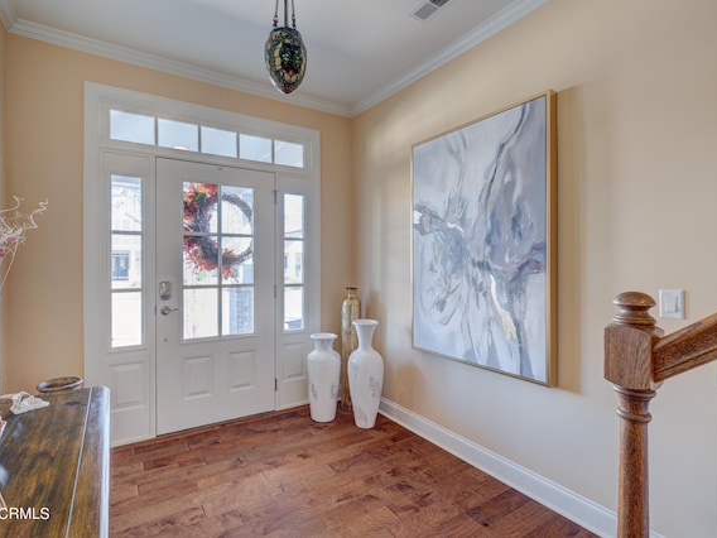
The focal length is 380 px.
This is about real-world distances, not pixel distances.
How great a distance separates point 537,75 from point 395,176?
4.05ft

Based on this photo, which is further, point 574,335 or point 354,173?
point 354,173

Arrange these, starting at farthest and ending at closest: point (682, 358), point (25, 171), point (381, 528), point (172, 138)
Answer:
point (172, 138), point (25, 171), point (381, 528), point (682, 358)

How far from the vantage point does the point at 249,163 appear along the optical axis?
10.1 ft

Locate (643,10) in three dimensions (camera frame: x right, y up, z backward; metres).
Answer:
(1.26, 1.15, -1.75)

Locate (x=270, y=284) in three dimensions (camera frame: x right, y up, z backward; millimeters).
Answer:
(-754, -135, -3186)

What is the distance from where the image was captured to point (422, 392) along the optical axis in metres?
2.87

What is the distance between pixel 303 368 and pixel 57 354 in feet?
5.95

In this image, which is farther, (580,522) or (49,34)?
(49,34)

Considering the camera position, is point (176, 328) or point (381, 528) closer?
point (381, 528)

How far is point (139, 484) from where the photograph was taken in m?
2.14

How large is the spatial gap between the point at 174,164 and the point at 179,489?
7.11ft

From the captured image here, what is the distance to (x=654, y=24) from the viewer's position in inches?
67.5

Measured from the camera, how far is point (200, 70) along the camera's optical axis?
2.82 m

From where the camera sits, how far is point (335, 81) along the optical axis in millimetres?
3082

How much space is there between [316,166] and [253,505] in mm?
2627

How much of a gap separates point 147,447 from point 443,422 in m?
2.08

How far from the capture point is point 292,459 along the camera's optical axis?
2.47 m

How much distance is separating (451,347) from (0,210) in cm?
287

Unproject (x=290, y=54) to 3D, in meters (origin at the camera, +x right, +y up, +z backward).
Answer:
(-0.30, 0.93, -1.63)

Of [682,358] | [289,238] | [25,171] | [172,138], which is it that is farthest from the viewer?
[289,238]

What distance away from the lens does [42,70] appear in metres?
2.31

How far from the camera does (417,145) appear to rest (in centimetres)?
283
